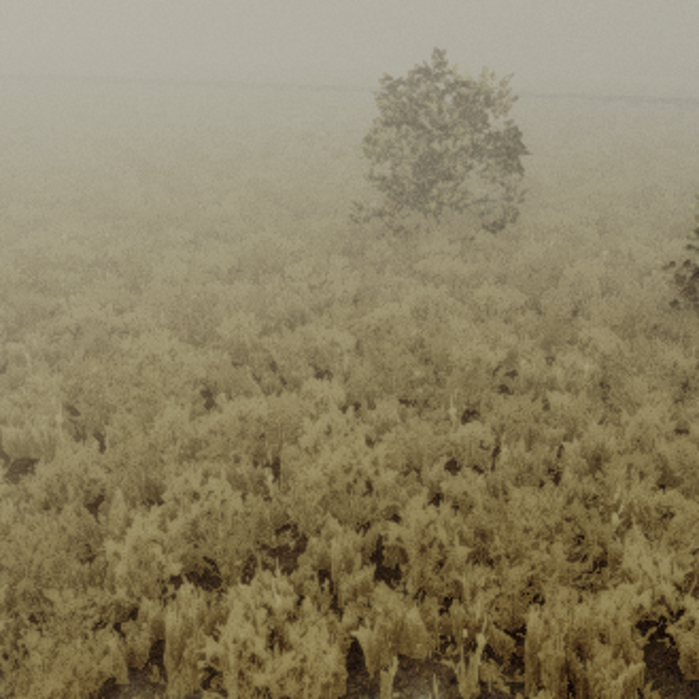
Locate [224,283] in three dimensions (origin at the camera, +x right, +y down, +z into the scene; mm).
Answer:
(-1728, -990, 9962)

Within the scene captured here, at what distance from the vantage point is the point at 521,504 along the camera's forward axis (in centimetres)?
512

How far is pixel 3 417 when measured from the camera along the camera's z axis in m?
6.96

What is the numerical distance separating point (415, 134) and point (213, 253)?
12.6 ft

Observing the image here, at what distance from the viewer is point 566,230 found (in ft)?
40.8

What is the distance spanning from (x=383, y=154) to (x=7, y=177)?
391 inches

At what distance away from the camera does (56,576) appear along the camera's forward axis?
4.94 metres

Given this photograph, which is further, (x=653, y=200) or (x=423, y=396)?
(x=653, y=200)

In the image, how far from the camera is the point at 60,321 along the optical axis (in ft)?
28.2

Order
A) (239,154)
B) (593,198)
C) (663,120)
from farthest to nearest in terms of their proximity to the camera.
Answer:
(663,120) > (239,154) > (593,198)

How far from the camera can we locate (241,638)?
409 centimetres

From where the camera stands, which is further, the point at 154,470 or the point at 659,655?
the point at 154,470

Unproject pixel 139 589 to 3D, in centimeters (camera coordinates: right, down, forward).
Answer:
(-138, 159, 494)

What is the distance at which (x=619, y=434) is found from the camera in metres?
6.21

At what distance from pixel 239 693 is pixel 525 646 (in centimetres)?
168

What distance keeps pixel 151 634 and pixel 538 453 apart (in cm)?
326

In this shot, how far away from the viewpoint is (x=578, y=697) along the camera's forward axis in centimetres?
410

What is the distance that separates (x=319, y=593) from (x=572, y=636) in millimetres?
1727

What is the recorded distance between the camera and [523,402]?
6.23 meters

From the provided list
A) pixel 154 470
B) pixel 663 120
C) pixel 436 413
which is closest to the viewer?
pixel 154 470

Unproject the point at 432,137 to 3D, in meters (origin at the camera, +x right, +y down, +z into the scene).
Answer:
(1.45, -3.63, 11.17)

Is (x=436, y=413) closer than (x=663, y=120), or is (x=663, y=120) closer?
(x=436, y=413)

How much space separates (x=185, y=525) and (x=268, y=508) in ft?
2.17
